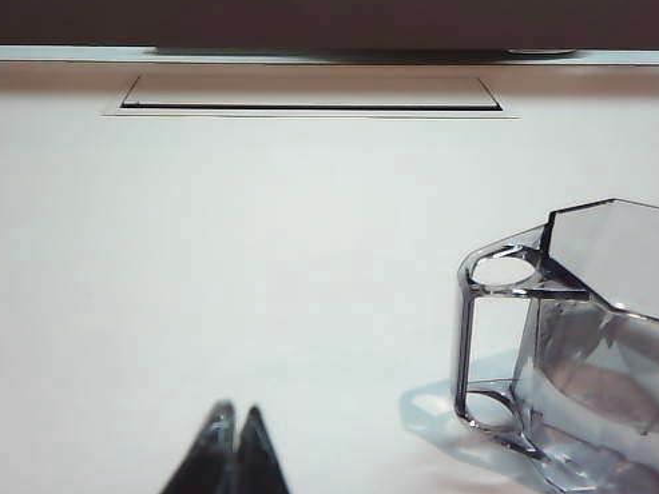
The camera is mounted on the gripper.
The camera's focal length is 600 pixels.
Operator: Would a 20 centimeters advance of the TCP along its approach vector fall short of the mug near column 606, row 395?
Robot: No
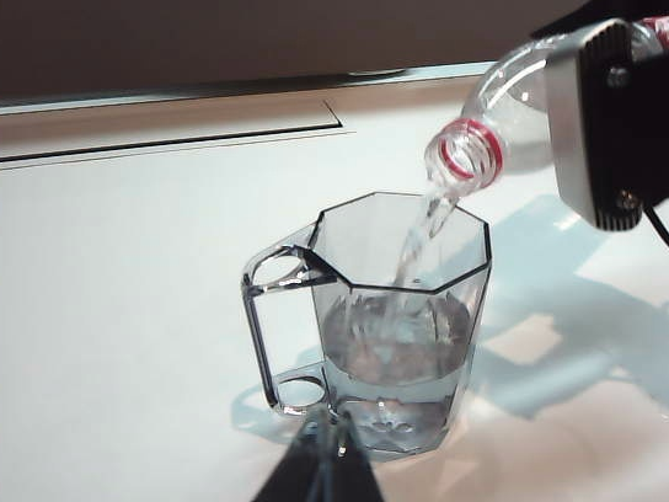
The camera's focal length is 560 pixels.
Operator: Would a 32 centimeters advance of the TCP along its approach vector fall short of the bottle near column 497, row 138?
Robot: No
